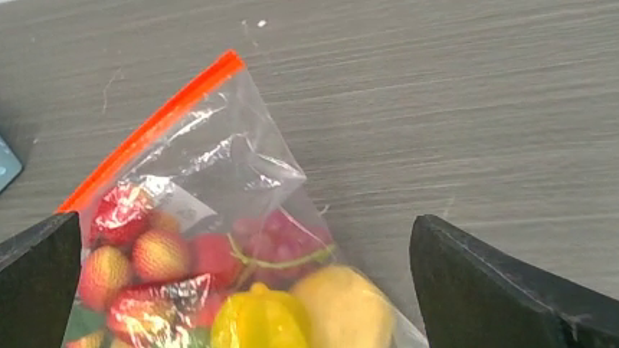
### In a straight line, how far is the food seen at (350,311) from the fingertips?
208 millimetres.

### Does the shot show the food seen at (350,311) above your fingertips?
No.

